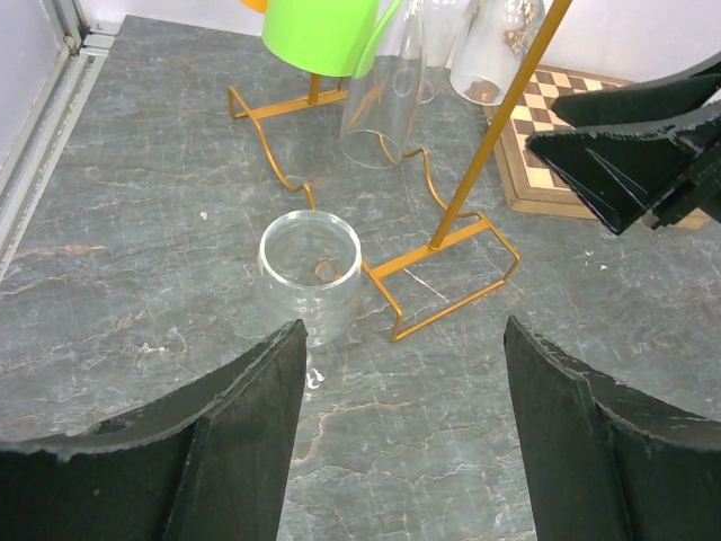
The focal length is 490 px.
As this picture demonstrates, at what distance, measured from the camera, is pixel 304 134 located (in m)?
0.603

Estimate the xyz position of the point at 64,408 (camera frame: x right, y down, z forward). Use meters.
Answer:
(-0.225, 0.106, 0.397)

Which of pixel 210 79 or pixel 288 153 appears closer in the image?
pixel 288 153

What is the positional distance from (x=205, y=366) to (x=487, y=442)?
0.252 meters

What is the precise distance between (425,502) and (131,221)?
37.7 centimetres

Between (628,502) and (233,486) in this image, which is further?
(233,486)

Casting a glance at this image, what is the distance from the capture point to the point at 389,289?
496 millimetres

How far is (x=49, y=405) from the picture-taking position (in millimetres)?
397

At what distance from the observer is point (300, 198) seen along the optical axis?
54.6cm

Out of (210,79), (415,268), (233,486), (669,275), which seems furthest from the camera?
(210,79)

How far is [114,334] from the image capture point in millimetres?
434

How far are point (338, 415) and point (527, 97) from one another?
521mm

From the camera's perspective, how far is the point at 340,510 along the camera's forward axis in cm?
37.8

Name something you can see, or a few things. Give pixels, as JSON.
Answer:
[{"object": "clear glass", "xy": [309, 276]}]

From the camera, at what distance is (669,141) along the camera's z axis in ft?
0.794

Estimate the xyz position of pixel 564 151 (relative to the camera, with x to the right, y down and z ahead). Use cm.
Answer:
(12.2, -7.1, 28.1)

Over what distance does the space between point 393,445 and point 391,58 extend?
1.004 feet

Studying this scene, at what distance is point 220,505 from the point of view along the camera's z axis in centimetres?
8.4
